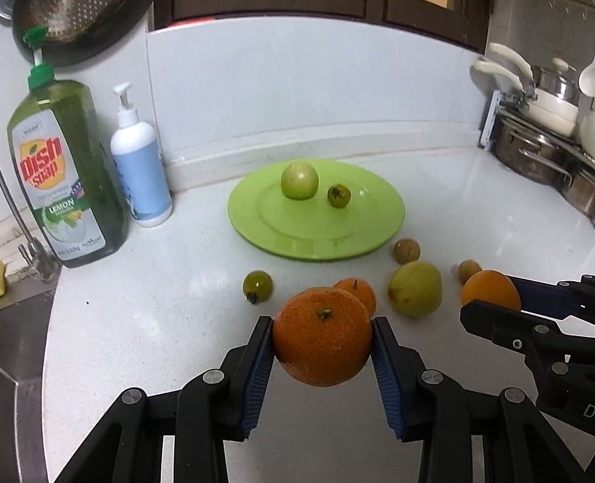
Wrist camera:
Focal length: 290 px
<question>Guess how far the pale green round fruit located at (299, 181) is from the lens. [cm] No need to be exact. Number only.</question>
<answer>36</answer>
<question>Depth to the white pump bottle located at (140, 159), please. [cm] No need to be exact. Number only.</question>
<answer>29</answer>
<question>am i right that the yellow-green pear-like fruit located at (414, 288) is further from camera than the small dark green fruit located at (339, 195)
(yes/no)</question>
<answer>no</answer>
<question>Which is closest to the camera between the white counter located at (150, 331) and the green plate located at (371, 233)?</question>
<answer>white counter</answer>
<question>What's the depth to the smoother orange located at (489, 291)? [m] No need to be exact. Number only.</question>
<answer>0.12</answer>
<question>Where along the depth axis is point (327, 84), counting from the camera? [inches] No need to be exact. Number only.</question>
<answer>16</answer>
